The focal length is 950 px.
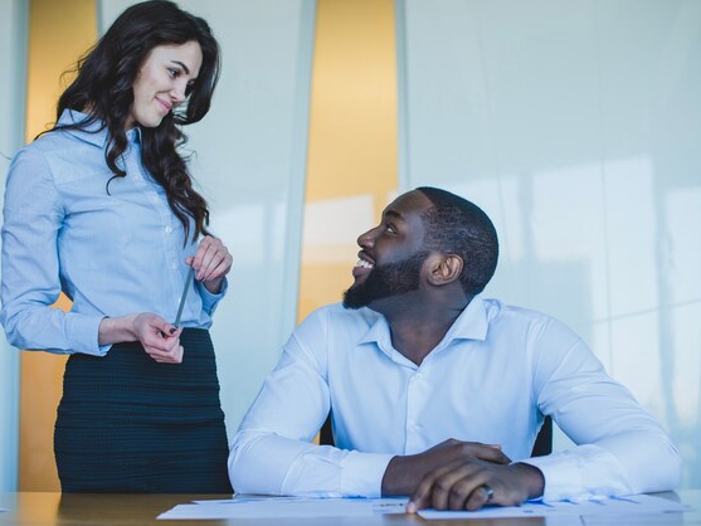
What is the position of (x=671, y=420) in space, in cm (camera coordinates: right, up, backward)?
(131, -65, -388)

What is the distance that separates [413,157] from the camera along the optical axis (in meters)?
4.01

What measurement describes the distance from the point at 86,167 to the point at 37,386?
220 centimetres

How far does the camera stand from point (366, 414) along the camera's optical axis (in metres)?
2.11

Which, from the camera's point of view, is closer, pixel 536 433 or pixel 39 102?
pixel 536 433

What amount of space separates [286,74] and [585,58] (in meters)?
1.27

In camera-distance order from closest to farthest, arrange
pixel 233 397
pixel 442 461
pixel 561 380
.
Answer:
pixel 442 461 < pixel 561 380 < pixel 233 397

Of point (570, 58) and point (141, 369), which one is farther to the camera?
point (570, 58)

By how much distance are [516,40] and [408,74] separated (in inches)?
19.1

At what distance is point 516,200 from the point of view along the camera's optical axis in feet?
13.1

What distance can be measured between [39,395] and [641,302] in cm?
258

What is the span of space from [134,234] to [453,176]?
2.08 m

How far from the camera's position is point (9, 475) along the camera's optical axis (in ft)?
13.1

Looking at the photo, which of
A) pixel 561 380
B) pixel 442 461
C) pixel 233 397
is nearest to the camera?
pixel 442 461

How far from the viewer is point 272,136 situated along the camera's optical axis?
4.03m

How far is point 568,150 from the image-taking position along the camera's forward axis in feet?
13.1

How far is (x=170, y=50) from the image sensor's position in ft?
7.49

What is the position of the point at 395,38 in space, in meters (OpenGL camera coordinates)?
(0.20, 0.97, -4.12)

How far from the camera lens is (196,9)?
4142mm

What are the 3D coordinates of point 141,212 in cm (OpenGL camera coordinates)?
(-49, 12, -221)

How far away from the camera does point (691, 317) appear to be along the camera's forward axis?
3.90 meters

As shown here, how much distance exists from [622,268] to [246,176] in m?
1.62

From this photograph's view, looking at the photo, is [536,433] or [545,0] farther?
[545,0]
